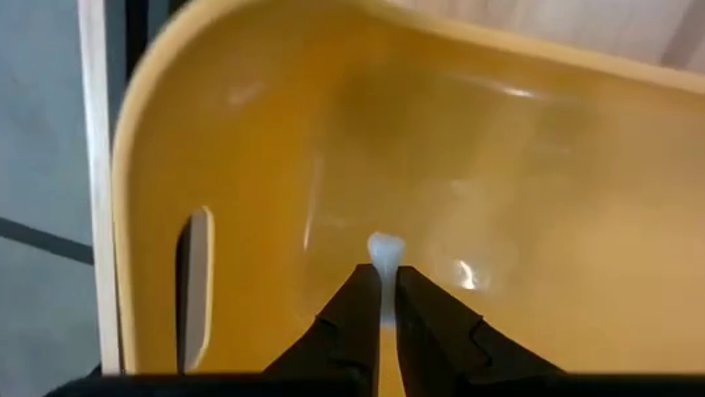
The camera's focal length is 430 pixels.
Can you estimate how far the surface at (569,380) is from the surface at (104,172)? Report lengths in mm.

159 millimetres

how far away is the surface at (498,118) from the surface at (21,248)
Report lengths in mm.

1596 millimetres

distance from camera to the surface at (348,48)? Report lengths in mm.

108 millimetres

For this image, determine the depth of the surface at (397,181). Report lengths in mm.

140 millimetres

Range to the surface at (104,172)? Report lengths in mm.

151 millimetres

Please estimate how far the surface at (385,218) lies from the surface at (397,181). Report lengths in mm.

14 millimetres

